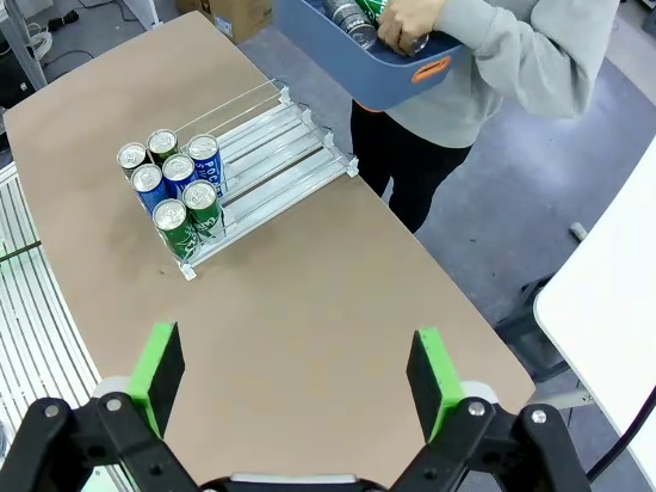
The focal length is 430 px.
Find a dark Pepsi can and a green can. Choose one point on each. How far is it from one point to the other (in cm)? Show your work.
Dark Pepsi can: pixel (178, 168), depth ≈ 65.8 cm
Green can: pixel (173, 222), depth ≈ 61.9 cm
Offset across the image ≈ 8.4 cm
Depth offset = 65.8 − 61.9 = 3.9 cm
Total distance = √(offset across the image² + depth offset²) = √(8.4² + 3.9²) = 9.3 cm
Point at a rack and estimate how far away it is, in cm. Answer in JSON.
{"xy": [282, 157], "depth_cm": 83.1}
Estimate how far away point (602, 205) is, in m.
1.806
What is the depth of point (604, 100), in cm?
214.3
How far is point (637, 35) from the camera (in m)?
2.534
